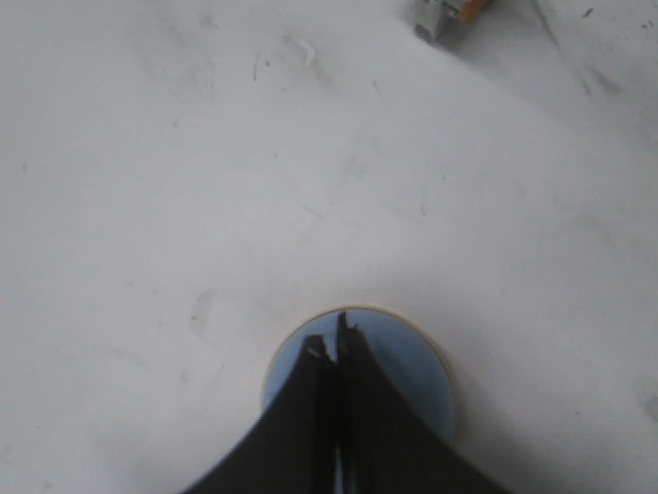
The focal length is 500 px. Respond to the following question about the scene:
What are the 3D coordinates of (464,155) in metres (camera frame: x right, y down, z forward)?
(0.051, -0.029, 0.189)

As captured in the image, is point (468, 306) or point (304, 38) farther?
point (304, 38)

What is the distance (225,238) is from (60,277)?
0.207 feet

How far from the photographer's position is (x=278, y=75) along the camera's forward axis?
20.0cm

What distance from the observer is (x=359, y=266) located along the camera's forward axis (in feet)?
0.602

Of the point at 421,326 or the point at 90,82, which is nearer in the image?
the point at 421,326

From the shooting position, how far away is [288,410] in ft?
0.265

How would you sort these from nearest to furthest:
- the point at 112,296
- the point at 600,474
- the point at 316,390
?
1. the point at 316,390
2. the point at 600,474
3. the point at 112,296

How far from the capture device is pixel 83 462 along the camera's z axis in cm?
17.6

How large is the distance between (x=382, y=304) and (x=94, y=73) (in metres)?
0.146

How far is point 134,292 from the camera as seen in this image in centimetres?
18.7

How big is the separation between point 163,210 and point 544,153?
143 mm

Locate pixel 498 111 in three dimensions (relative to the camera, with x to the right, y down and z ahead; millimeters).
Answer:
(65, -46, 191)

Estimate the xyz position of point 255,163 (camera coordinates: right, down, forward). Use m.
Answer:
(-0.027, -0.028, 0.194)

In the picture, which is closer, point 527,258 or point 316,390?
point 316,390

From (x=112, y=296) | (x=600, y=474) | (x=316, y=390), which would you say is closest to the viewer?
(x=316, y=390)

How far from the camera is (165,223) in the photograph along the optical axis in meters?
0.191

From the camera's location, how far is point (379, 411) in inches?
3.16

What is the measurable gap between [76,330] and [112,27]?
0.122 m

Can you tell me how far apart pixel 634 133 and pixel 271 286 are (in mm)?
143

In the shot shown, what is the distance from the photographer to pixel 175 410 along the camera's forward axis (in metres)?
0.178

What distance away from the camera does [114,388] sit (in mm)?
181

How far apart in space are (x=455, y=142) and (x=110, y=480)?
0.560ft
